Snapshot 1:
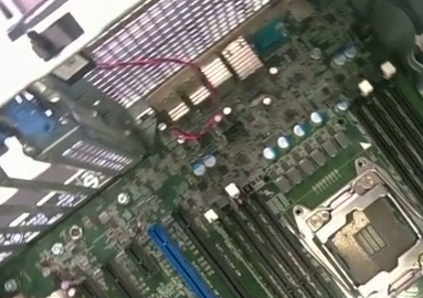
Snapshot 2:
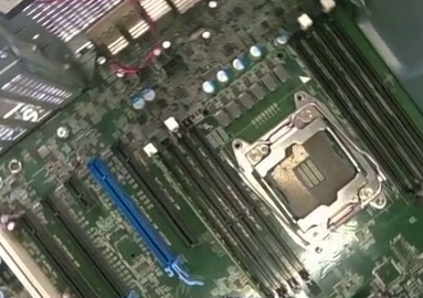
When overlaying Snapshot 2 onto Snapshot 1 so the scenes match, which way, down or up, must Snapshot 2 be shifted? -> down
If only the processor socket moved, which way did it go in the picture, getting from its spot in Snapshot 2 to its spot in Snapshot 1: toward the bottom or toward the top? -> toward the bottom
